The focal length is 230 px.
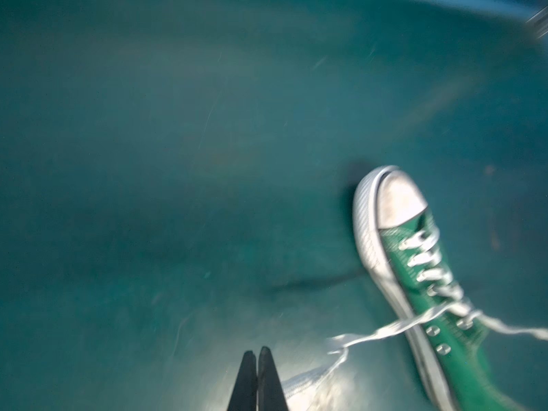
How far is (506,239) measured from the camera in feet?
1.153

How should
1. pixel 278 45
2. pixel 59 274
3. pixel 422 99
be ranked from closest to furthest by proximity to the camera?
pixel 59 274
pixel 278 45
pixel 422 99

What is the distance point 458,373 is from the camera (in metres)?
0.217

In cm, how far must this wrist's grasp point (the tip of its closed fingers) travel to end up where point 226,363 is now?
11.9

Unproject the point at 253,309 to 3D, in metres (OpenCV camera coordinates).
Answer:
(-0.019, 0.088, 0.201)

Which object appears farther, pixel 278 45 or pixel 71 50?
pixel 278 45

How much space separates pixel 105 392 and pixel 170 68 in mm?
263

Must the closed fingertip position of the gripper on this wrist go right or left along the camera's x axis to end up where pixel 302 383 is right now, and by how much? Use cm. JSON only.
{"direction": "right", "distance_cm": 3.4}

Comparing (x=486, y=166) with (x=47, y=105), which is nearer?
(x=47, y=105)

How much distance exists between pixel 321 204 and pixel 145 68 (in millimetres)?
212

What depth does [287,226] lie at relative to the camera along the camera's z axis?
23.1cm

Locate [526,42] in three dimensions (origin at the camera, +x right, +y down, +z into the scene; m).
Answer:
(0.473, -0.287, 0.498)

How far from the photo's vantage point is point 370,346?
9.27 inches

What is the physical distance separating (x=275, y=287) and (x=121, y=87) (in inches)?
8.73

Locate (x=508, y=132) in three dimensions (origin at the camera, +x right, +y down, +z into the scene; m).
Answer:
(0.376, -0.109, 0.412)

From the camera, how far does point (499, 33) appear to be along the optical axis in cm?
46.9

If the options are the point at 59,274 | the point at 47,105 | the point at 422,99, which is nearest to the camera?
the point at 59,274

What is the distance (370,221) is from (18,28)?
13.75 inches

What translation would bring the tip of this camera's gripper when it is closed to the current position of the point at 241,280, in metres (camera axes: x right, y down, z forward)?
(-0.021, 0.007, 0.113)

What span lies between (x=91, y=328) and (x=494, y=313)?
1.465 feet

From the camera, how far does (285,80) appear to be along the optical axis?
0.891 feet

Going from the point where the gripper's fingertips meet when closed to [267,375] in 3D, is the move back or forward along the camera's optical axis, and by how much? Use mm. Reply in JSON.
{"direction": "back", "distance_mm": 17}

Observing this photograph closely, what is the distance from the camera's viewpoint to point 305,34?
0.979 ft

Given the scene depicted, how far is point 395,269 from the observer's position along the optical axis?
0.233m

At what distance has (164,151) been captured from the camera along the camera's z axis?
0.204 meters

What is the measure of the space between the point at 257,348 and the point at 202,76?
24.9 centimetres

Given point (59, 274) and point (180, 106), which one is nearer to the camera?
point (59, 274)
